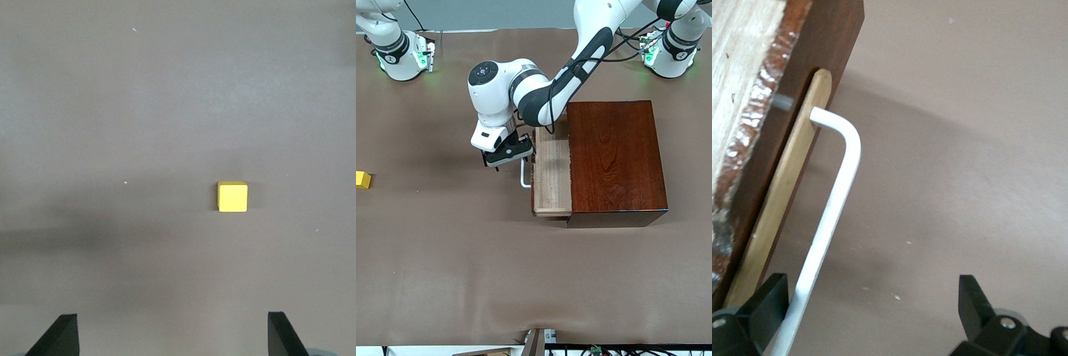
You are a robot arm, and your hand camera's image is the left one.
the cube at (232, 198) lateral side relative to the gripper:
Right
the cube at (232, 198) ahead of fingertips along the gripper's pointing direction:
42.3 cm
